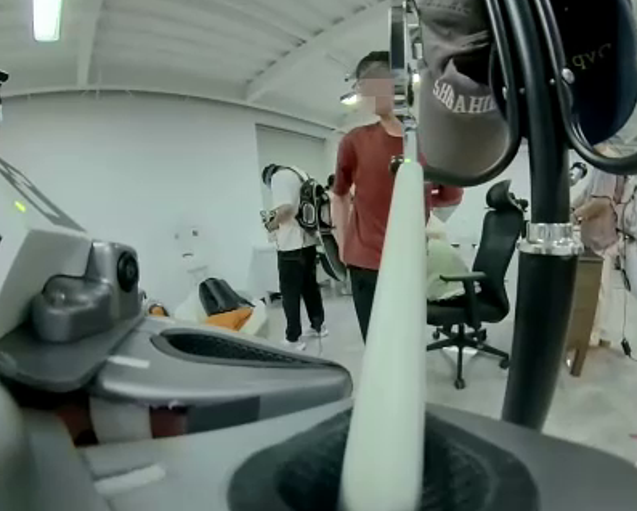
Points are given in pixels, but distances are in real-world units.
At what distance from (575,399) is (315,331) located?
2.106 m

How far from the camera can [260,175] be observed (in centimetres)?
349.0

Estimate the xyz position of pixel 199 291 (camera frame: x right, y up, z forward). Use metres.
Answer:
(-1.239, -0.349, 2.520)

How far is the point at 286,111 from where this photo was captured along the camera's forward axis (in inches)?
139.06

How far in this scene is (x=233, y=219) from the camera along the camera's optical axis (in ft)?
10.564

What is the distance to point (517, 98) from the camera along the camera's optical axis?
0.439 ft

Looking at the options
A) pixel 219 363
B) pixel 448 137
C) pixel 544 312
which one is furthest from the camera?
pixel 448 137

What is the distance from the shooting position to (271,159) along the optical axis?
3.638m

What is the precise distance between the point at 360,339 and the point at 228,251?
2027 millimetres

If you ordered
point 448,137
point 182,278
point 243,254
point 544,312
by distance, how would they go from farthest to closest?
1. point 243,254
2. point 182,278
3. point 448,137
4. point 544,312

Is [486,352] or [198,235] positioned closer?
[486,352]

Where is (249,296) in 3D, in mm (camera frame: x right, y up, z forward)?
(-766, -437, 2717)

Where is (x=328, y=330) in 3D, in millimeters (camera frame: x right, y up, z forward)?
(77, -734, 2352)

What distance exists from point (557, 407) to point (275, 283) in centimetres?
316.1

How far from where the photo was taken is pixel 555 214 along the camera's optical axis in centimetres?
12.3

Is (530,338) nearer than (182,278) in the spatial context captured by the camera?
Yes

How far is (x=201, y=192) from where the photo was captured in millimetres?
2969

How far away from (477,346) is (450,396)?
0.444 metres

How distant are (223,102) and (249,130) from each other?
0.525 metres

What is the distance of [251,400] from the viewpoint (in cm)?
7.8

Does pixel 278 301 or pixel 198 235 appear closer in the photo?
pixel 198 235

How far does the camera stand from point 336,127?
419.0 cm

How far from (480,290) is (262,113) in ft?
12.142
